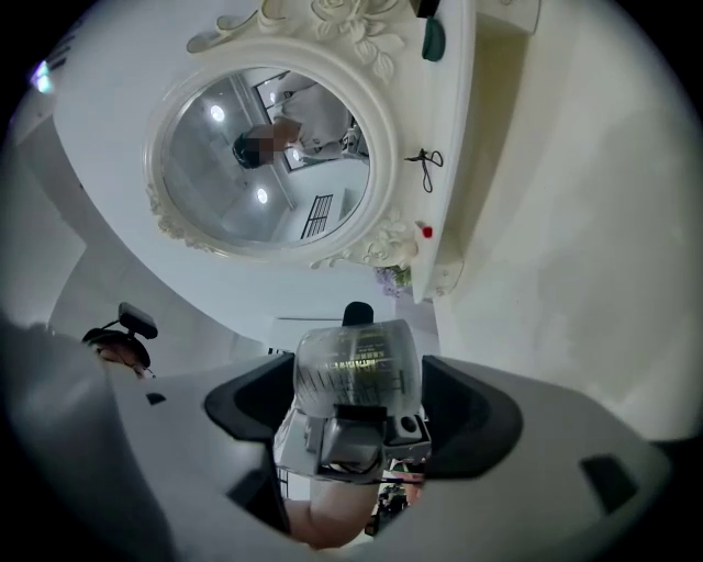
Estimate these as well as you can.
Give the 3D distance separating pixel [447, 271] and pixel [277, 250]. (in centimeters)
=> 49
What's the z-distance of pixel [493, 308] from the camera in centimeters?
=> 23
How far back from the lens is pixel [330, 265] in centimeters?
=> 52
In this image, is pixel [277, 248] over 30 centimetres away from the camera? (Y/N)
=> Y
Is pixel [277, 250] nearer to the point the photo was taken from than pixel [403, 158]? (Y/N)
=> N
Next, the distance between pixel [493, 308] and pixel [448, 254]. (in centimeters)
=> 15
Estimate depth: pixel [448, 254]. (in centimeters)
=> 34
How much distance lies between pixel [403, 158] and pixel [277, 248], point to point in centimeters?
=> 44
